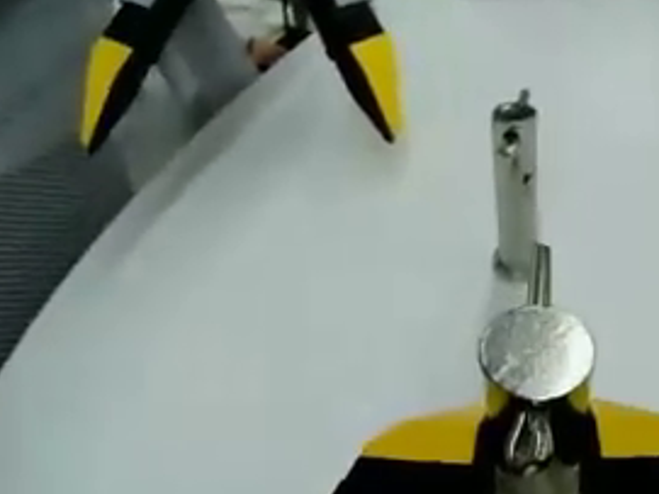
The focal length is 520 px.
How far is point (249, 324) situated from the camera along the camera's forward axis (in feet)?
0.62

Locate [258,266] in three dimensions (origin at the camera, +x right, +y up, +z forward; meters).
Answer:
(-0.030, -0.008, 0.213)

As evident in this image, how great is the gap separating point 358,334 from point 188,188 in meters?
0.14

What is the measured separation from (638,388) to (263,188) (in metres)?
0.19

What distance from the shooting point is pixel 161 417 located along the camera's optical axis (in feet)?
0.55

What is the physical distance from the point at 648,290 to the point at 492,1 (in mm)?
351

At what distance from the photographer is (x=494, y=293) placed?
0.17m

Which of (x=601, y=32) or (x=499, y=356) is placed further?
(x=601, y=32)

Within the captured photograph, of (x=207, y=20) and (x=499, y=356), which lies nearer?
(x=499, y=356)

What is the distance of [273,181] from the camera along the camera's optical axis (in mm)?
257

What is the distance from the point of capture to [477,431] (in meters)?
0.09

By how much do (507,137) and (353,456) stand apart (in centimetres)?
10.3

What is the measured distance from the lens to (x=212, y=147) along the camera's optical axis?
0.30 meters

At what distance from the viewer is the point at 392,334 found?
171mm

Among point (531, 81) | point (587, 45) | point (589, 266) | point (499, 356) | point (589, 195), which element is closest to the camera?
point (499, 356)

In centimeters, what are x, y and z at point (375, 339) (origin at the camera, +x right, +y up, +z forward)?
(1.4, -3.1, 17.0)

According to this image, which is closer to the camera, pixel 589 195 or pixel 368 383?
pixel 368 383

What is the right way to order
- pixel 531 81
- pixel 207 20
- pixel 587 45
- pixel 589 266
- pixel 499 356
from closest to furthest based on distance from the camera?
pixel 499 356, pixel 589 266, pixel 531 81, pixel 587 45, pixel 207 20

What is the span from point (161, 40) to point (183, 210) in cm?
8.4

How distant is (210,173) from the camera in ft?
0.92

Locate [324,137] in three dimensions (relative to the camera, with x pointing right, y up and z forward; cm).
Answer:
(-0.4, 5.8, 27.8)

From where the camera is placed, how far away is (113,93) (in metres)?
0.21

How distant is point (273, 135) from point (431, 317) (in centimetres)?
16.5
